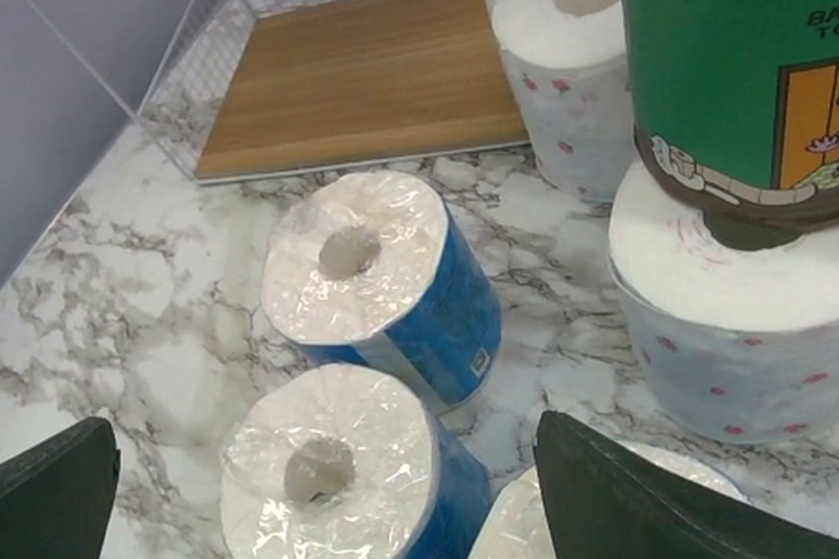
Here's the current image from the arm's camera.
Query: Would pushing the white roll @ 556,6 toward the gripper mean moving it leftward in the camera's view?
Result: yes
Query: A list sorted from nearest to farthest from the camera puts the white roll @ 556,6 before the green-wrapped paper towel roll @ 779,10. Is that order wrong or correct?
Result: wrong
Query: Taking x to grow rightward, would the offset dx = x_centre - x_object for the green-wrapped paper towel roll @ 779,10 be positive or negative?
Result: negative
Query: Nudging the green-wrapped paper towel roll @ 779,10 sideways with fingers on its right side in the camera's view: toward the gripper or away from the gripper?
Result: toward the gripper
